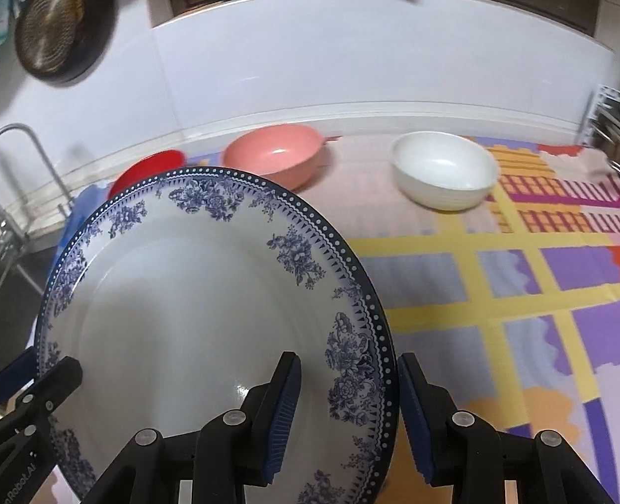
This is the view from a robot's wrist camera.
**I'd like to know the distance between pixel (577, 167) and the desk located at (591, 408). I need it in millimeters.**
416 millimeters

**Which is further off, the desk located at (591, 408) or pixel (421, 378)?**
The desk located at (591, 408)

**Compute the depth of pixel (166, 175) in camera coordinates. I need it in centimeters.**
15.3 centimeters

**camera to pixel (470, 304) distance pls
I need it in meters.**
0.235 meters

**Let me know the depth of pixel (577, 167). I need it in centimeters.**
35.9 centimeters

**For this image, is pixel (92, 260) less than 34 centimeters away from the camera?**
Yes

